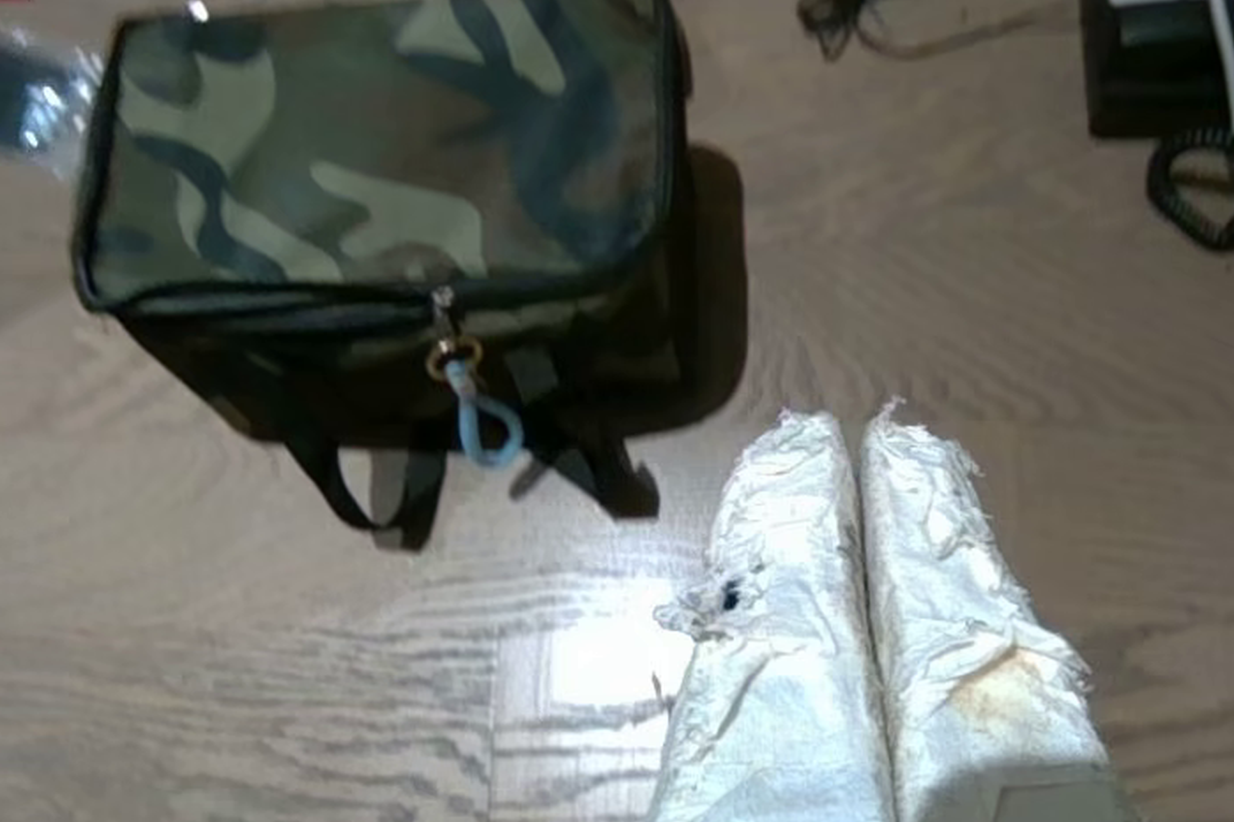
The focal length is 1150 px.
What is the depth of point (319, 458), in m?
0.661
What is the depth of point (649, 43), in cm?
61.0
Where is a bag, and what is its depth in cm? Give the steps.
Pixel: (382, 230)
Opposite edges: (85, 305), (690, 228)
Size in the image = √((690 - 85)² + (305 - 228)²) = 610 px
Physical size ≈ 31.3 cm
Distance from the camera = focal length × physical size / size in the image = 1150 × 31.3 / 610 = 59.0 cm
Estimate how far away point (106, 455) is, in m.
0.757
